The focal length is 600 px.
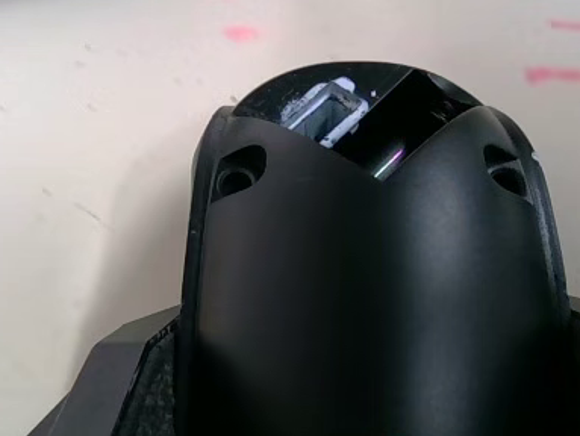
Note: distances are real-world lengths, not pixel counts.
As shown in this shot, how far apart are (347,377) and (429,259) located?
0.068 feet

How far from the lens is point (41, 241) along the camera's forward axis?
0.442ft

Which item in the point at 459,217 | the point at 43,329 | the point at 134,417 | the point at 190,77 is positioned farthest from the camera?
the point at 190,77

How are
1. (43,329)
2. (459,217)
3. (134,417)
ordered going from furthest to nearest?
(43,329), (459,217), (134,417)

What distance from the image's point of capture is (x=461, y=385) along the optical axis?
0.077m

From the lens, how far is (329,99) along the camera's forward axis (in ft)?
0.345

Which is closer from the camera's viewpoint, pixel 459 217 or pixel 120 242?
pixel 459 217

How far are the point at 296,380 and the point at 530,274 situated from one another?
0.038 meters

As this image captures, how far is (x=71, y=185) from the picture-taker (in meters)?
0.143

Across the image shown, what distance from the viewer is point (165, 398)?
7.8cm

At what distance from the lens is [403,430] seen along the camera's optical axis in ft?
0.243

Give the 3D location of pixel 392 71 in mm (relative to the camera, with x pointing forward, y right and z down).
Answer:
(106, 18, -26)

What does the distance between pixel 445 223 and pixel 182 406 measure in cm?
4.6

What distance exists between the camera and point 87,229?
136 mm

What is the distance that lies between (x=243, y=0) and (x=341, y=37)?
3.2cm

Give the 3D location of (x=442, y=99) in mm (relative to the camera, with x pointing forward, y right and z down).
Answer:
(107, 28, -21)

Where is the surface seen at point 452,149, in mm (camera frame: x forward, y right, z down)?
(97, 26, -11)

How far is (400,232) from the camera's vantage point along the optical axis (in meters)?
0.086

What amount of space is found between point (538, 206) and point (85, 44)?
0.423 ft

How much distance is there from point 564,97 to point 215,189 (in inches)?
4.26

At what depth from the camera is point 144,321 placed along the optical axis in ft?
0.291

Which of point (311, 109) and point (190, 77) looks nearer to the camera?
point (311, 109)

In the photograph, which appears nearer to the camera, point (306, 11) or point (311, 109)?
point (311, 109)
